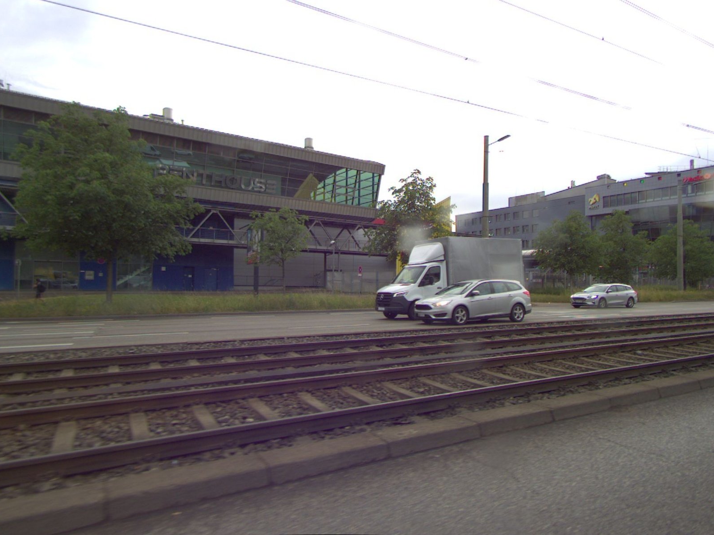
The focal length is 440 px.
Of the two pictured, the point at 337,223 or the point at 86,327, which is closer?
the point at 86,327

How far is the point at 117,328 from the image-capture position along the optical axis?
12.7m

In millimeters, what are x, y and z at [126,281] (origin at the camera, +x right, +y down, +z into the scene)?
(-21197, 1288, 39354)

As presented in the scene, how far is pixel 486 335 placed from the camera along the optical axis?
993cm

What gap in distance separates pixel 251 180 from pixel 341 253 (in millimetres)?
16372

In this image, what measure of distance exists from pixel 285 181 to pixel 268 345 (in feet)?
134

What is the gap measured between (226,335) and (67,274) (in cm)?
3518

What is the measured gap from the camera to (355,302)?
25.6 metres

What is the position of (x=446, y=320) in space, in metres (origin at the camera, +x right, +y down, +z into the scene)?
(2.89, 1.66, 14.54)

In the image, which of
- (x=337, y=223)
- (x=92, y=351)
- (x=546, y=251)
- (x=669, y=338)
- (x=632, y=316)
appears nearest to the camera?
(x=92, y=351)

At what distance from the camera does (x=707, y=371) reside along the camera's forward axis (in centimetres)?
642

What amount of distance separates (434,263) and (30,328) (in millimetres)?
14186

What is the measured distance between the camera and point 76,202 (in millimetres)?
18936

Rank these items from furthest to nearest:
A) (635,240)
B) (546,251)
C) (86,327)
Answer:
(635,240)
(546,251)
(86,327)

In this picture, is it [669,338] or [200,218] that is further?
[200,218]

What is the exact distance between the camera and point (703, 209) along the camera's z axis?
267 ft

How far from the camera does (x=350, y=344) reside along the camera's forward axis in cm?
967

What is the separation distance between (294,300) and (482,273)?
10368 mm

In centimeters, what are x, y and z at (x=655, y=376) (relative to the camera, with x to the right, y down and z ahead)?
(387, 136, 592)

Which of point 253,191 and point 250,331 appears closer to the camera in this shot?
point 250,331

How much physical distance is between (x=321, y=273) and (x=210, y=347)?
1857 inches

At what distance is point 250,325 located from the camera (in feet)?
43.4

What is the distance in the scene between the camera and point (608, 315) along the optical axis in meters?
16.4
